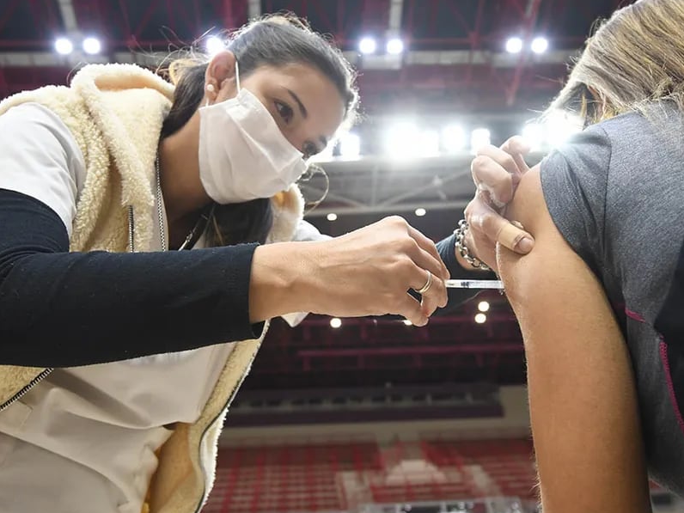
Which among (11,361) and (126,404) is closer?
(11,361)

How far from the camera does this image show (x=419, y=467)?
7.92 m

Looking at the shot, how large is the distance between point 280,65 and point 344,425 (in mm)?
8355

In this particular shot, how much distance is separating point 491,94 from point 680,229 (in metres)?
5.59

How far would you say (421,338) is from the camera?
874 centimetres

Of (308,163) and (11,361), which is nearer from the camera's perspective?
(11,361)

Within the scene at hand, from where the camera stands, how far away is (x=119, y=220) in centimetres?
101

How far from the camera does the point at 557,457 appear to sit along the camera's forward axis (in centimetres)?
63

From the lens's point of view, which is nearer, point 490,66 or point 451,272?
point 451,272

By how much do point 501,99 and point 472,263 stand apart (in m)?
4.95

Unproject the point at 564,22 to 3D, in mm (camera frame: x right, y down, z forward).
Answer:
(2020, -2125, 5558)

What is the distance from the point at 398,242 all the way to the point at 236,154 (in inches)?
24.8

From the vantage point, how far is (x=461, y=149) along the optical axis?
5516mm

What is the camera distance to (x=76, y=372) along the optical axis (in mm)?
959

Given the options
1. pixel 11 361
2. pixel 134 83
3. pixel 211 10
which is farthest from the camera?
pixel 211 10

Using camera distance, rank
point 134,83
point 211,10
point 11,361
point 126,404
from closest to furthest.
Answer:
point 11,361 → point 126,404 → point 134,83 → point 211,10

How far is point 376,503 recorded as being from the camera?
20.3 ft

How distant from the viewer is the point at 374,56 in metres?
5.54

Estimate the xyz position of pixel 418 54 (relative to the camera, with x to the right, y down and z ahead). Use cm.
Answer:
(71, -189, 571)

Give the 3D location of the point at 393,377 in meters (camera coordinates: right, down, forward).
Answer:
(0.81, 1.88, 9.47)

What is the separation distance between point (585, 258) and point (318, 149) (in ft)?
2.70

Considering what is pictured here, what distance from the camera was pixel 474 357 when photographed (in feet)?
30.9

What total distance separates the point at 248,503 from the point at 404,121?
451 cm
